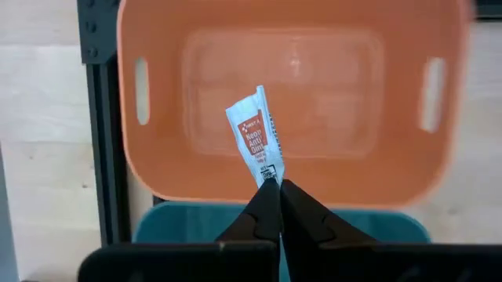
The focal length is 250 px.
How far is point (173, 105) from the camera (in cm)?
22.3
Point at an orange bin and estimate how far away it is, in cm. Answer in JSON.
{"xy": [158, 168], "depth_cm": 18.4}
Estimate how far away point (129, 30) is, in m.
0.159
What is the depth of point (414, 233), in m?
0.165
